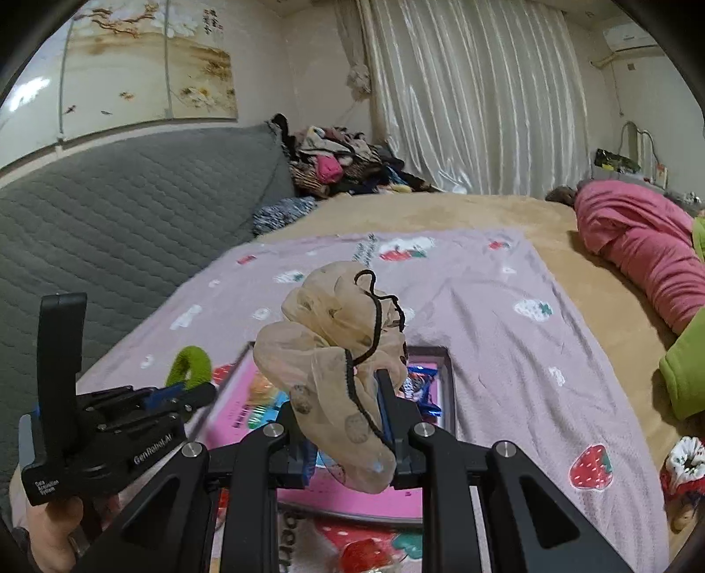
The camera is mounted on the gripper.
- proximity winner the point at (261, 192) vs the point at (322, 142): The point at (261, 192).
- depth at the point at (523, 224): 80.2cm.
- camera-to-point at (495, 449) distance: 6.1cm.
- distant one of the point at (139, 249), the point at (491, 386): The point at (139, 249).
- the point at (462, 207) distance from lens: 104.2cm.
